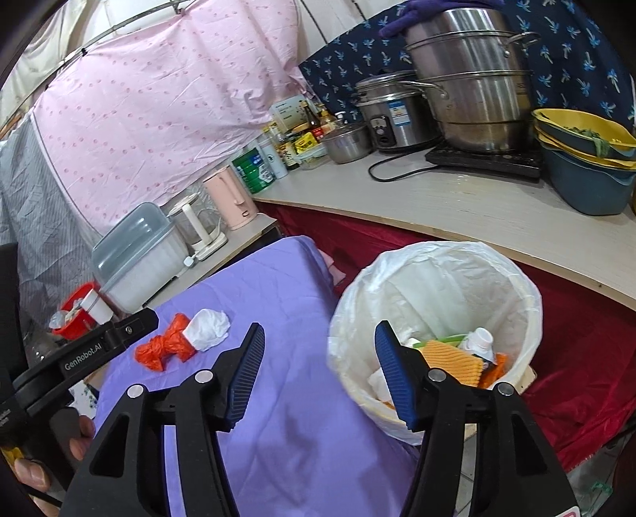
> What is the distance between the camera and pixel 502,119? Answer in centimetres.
30.4
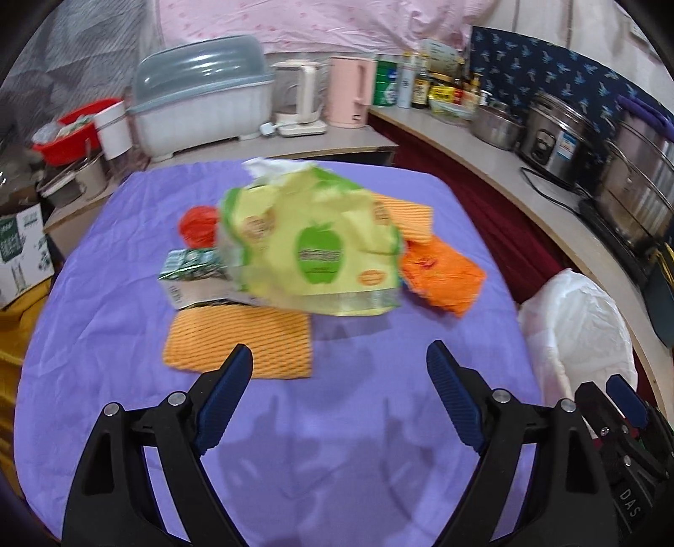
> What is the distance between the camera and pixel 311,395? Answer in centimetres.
19.7
